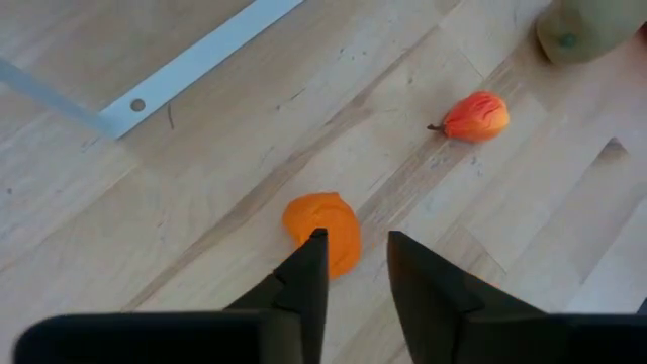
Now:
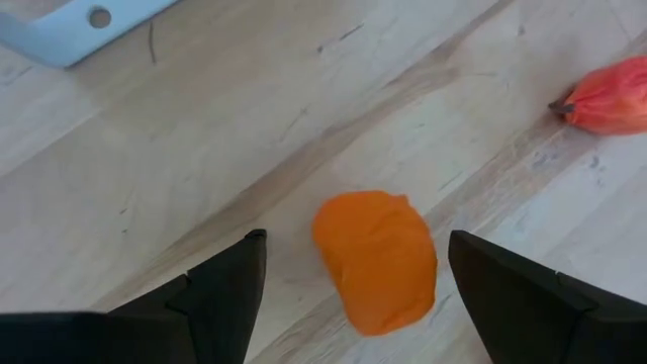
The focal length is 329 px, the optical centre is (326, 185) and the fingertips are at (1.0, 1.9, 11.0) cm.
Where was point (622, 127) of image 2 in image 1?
[477, 136]
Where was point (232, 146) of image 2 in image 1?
[227, 174]
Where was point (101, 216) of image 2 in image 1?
[146, 230]
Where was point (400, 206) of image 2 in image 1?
[335, 200]
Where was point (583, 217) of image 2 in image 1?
[472, 198]
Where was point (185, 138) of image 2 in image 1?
[197, 173]
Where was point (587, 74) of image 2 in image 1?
[455, 104]
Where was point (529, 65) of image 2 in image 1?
[418, 101]
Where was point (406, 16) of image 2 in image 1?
[333, 80]
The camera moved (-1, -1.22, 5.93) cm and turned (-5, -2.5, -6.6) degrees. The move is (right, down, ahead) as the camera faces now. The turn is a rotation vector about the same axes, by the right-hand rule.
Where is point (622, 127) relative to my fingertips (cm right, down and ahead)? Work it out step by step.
Match in image 1: (477, 136)
Lens distortion: small
Without the rotation = (477, 136) rotated by (5, 2.5, 6.6) degrees = (504, 124)
Disparity in x = 504 − 622 = -118 px
Pixels from centre = 504 − 326 = 178 px
Depth = (focal length × move right − pixels from centre × move ahead) ÷ disparity = (329 × (-1) − 178 × 5.93) ÷ (-118) = (-329 − 1055.54) ÷ (-118) = -1384.54 ÷ (-118) = 11.7 cm
Right of the camera ≈ 10.7 cm
Down from the camera ≈ -2.1 cm
Offset = (right, down, depth) − fingertips = (10.7, -2.1, 11.7) − (1.0, 1.9, 11.0) = (9.7, -4.0, 0.7) cm
If I closed now, would that point be between the fingertips? no
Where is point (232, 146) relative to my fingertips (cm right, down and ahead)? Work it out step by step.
Match in image 1: (227, 174)
Lens distortion: small
Without the rotation = (227, 174) rotated by (5, 2.5, 6.6) degrees = (245, 135)
Disparity in x = 245 − 232 = 13 px
Pixels from centre = 245 − 326 = -81 px
Depth = (focal length × move right − pixels from centre × move ahead) ÷ disparity = (329 × (-1) − (-81) × 5.93) ÷ 13 = (-329 − (-480.33)) ÷ 13 = 151.33 ÷ 13 = 11.6 cm
Right of the camera = (x − centre x) × depth ÷ focal length = (232 − 326) × 11.6 ÷ 329 = -3.3 cm
Down from the camera = (y − centre y) × depth ÷ focal length = (146 − 185) × 11.6 ÷ 329 = -1.4 cm
Offset = (right, down, depth) − fingertips = (-3.3, -1.4, 11.6) − (1.0, 1.9, 11.0) = (-4.3, -3.3, 0.6) cm
If I closed now, would that point be between the fingertips? no
